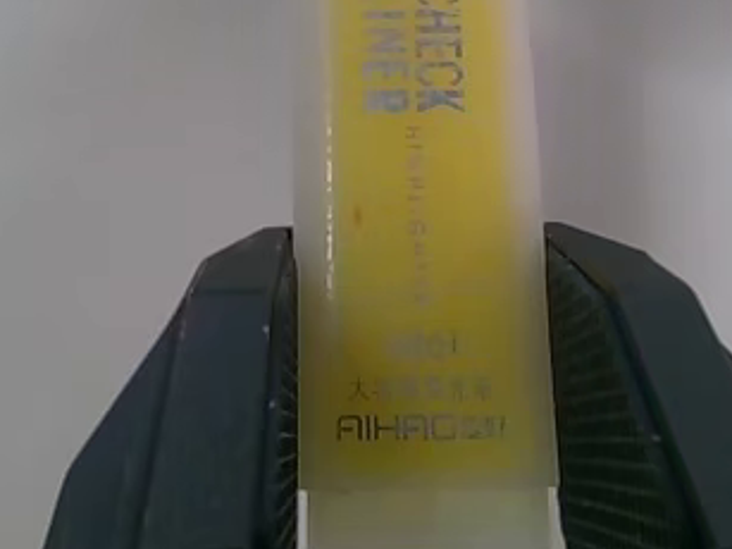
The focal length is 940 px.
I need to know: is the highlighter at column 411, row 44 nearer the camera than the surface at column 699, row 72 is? Yes.
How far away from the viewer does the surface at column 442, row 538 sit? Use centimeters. 8.6
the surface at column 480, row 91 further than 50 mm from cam Yes.
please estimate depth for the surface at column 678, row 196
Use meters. 0.173
